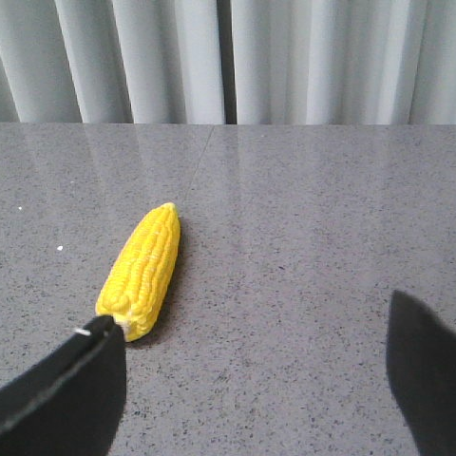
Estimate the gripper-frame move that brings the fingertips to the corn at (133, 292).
left 9.4cm, then down 10.9cm, then forward 21.8cm
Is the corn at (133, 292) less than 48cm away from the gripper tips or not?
yep
